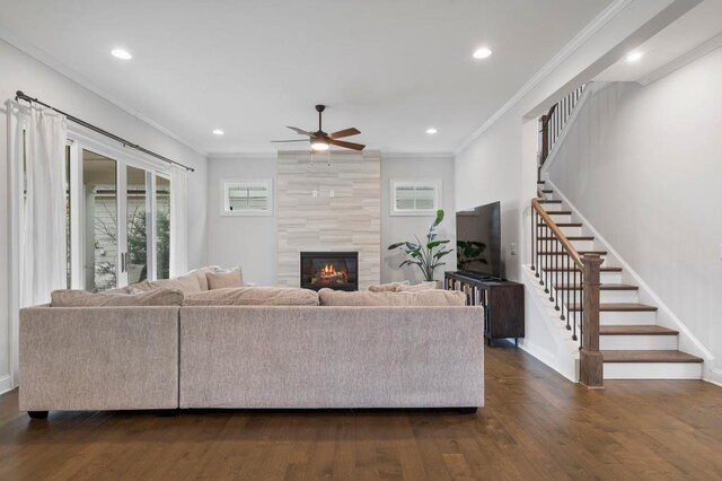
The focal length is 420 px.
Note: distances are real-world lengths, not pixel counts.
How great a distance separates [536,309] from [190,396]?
3.35 meters

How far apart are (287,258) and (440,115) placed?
3.55 metres

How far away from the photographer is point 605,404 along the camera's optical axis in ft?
9.87

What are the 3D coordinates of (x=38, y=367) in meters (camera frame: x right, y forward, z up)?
(-2.09, 2.70, -0.82)

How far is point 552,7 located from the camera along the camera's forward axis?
2.91 metres

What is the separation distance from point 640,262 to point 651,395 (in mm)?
1694

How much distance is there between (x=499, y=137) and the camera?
541 centimetres

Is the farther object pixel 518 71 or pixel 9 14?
pixel 518 71

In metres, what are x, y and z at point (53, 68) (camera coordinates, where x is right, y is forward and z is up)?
(-2.83, 3.84, 1.58)

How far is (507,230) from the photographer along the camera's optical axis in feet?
16.7

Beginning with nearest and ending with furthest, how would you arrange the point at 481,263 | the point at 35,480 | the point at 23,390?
the point at 35,480
the point at 23,390
the point at 481,263

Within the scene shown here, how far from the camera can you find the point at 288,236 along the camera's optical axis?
7320 millimetres

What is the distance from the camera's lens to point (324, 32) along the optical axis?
327 centimetres

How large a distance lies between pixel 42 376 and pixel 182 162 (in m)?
4.61

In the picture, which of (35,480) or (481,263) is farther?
(481,263)

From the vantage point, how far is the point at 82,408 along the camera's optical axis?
273cm

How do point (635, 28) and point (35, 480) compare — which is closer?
point (35, 480)

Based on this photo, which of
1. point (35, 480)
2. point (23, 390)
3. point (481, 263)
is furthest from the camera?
point (481, 263)

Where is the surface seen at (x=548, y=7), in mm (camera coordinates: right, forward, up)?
(1311, 2908, 1625)

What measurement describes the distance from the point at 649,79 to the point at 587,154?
3.91 ft

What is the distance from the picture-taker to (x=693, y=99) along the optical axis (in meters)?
3.76

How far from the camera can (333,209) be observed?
7.31 meters

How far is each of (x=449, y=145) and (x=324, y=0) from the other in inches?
184
